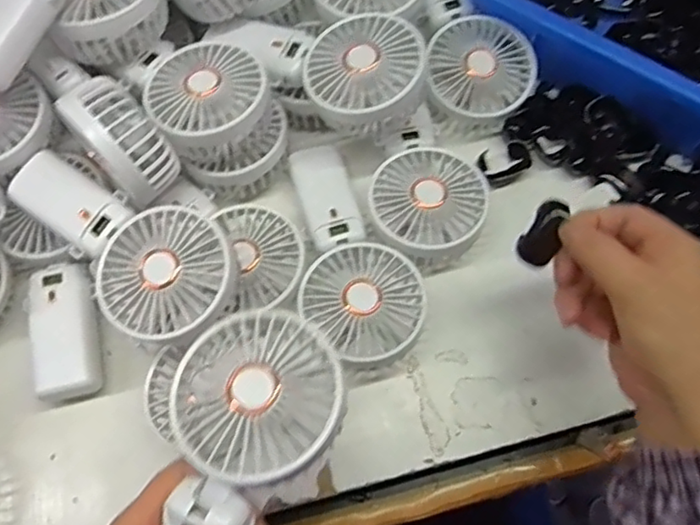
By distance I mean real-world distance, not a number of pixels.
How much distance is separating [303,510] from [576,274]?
23.5 cm

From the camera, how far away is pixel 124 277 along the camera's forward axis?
1.228 feet

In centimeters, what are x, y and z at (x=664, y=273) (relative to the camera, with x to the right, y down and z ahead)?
(16.8, 0.6, 31.8)

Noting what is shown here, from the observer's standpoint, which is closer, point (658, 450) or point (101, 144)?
point (658, 450)

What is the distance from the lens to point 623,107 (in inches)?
18.40

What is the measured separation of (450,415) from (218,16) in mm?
345

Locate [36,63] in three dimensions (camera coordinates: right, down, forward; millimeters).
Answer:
(-219, -140, 419)

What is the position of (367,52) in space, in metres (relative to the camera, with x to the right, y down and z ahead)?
(0.012, -0.147, 0.418)

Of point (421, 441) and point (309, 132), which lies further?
point (309, 132)

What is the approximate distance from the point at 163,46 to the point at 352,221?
198mm

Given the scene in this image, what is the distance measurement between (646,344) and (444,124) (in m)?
0.266

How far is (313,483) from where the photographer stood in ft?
1.302

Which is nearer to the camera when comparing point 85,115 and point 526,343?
point 85,115

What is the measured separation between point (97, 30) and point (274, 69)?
12.3 cm

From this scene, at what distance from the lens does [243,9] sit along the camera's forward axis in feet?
1.525

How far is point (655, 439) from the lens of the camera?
0.314 meters

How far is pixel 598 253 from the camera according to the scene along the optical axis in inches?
12.97

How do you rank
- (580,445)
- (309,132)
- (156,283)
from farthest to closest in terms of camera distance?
(309,132) > (580,445) > (156,283)

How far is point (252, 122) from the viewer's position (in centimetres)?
41.6

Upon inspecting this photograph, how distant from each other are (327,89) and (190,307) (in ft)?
0.585

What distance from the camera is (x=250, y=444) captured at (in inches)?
11.10

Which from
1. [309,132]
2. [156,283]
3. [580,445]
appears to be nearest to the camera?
[156,283]

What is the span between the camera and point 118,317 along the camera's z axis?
1.214 feet
